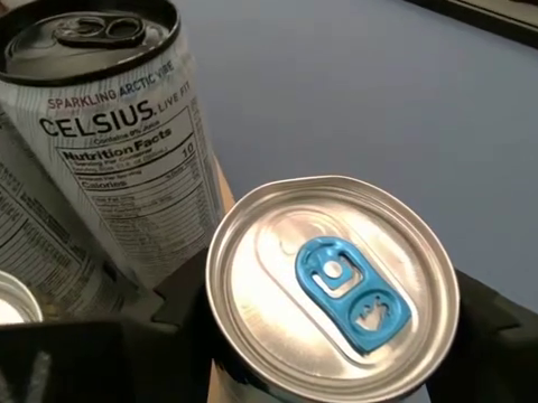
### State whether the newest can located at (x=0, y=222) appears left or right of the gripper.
Pretty sure it's left.

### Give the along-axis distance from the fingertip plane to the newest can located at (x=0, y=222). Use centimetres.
Roughly 0.9 centimetres.

